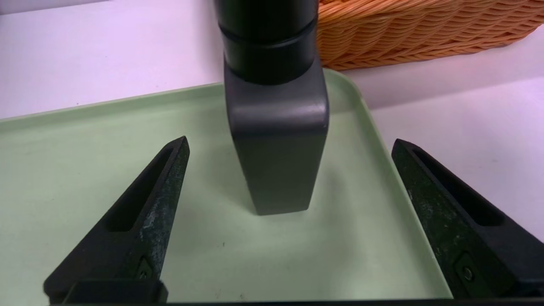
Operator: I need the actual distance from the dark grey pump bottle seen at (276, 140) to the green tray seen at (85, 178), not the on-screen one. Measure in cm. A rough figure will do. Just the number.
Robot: 17
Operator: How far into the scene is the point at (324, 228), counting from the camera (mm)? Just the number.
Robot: 172
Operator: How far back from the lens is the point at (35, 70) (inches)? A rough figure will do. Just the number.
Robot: 10
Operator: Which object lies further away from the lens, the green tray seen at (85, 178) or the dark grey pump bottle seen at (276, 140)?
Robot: green tray
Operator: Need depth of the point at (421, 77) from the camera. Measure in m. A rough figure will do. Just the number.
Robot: 0.24
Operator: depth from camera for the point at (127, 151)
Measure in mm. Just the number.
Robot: 205
